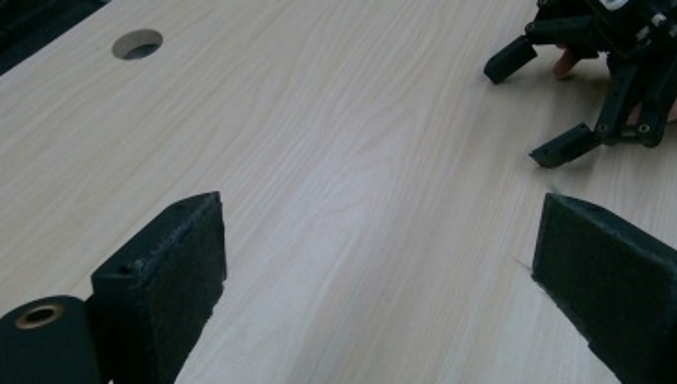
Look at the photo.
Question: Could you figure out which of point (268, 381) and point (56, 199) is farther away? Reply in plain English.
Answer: Seen from the camera, of point (268, 381) and point (56, 199) the further one is point (56, 199).

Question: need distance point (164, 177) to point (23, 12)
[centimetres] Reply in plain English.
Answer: The 3D distance between point (164, 177) and point (23, 12) comes to 190.3 centimetres.

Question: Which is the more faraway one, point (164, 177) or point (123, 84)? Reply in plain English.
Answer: Ranking point (164, 177) and point (123, 84) by depth, the farther comes out as point (123, 84).

